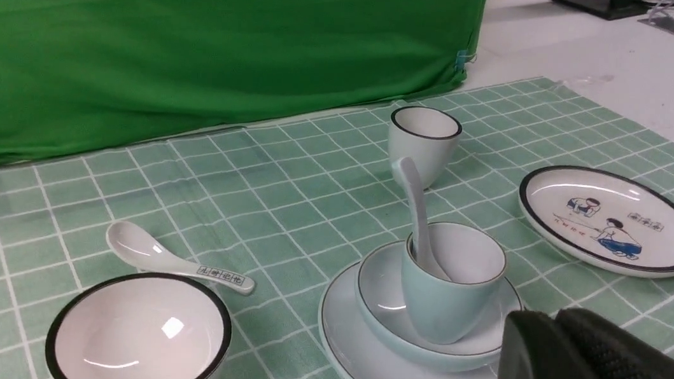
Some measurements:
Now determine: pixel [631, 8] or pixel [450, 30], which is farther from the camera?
pixel [631, 8]
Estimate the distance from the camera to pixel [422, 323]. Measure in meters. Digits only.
0.43
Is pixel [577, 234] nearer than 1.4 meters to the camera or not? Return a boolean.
True
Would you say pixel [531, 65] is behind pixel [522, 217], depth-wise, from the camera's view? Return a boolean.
True
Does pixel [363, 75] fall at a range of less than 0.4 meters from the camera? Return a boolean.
False
